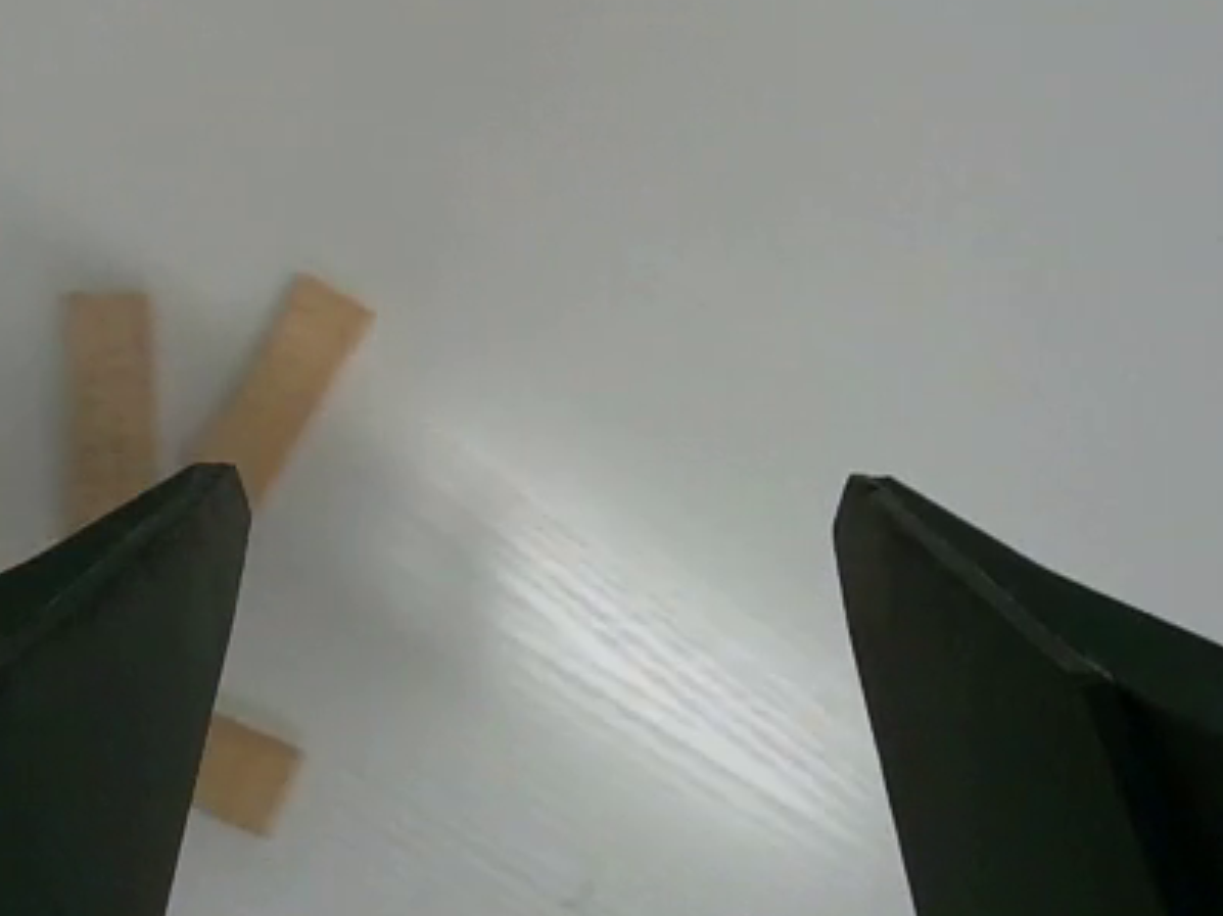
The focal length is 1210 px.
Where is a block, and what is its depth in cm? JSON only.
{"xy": [323, 326], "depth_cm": 37.9}
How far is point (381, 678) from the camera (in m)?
0.373
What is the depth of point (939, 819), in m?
0.112
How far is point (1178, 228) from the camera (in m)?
0.435
